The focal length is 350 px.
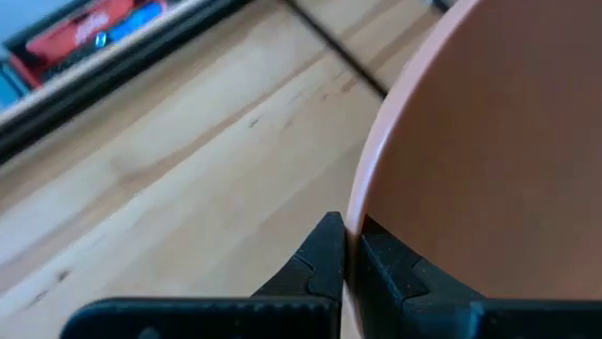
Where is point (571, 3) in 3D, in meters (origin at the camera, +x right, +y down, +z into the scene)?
(0.082, -0.051, 0.100)

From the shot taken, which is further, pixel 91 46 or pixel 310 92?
pixel 91 46

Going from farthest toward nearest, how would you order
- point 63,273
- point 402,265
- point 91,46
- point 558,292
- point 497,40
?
point 91,46 → point 63,273 → point 558,292 → point 497,40 → point 402,265

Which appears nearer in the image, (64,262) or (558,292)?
(558,292)

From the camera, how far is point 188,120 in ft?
1.073

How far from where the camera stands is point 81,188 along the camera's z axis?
307mm

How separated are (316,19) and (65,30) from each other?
802 millimetres

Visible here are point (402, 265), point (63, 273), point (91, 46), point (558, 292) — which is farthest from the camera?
point (91, 46)

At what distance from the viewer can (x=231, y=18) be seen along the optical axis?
0.361 meters

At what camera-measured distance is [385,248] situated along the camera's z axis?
0.079m

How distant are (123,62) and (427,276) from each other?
0.341 meters

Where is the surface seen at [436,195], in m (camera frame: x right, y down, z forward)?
(0.045, 0.009, 0.113)

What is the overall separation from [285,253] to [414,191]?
0.665ft

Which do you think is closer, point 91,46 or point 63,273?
point 63,273

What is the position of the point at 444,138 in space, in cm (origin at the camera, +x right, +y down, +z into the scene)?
(4.5, -1.0, 10.7)

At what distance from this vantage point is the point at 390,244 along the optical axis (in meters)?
0.081

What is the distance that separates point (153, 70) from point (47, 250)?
181 millimetres

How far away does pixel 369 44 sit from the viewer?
358 millimetres

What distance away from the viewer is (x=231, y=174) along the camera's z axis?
0.314 metres

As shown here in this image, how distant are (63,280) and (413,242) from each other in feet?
0.954

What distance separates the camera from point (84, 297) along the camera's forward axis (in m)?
0.282

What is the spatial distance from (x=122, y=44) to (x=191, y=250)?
20.4cm

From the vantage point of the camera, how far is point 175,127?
0.325 metres
